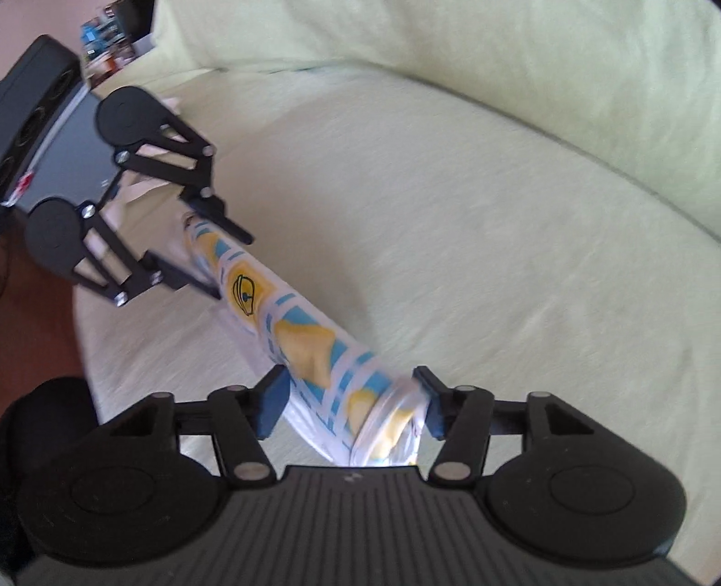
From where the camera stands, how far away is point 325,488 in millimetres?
54

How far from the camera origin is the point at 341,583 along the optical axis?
0.034 meters

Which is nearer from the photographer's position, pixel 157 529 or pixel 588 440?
pixel 157 529

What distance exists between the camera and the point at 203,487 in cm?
4.9

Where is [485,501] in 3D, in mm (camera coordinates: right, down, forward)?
(22, 37, 50)

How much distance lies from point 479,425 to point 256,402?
62 mm

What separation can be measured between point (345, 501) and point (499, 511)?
0.087 ft

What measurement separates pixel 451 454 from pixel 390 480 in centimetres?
1.6

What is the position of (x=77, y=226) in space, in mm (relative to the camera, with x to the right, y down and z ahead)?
(-161, -37, 143)

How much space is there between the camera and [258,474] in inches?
2.24

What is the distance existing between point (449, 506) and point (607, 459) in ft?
0.124

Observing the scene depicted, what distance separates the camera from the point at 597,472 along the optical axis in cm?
4.9

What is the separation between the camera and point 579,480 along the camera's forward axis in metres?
0.048

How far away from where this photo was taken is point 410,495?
5.2cm

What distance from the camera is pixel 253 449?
0.065 meters

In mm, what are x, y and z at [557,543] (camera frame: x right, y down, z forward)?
(31, 39, 36)

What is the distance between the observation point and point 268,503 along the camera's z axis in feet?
0.160
